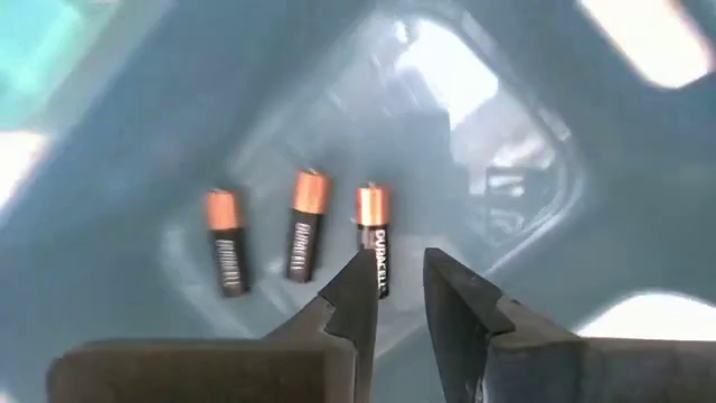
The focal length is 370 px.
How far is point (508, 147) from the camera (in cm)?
15.3
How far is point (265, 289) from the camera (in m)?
0.183
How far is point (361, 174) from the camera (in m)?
0.164
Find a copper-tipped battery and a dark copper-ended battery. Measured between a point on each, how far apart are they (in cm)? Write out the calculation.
Copper-tipped battery: at (371, 196), depth ≈ 15.2 cm
Dark copper-ended battery: at (222, 200), depth ≈ 16.2 cm
Difference in the image plane ≈ 6.6 cm
Depth difference = 16.2 − 15.2 = 1.0 cm
Straight-line distance = √(difference in the image plane² + depth difference²) = √(6.6² + 1.0²) = 6.7 cm
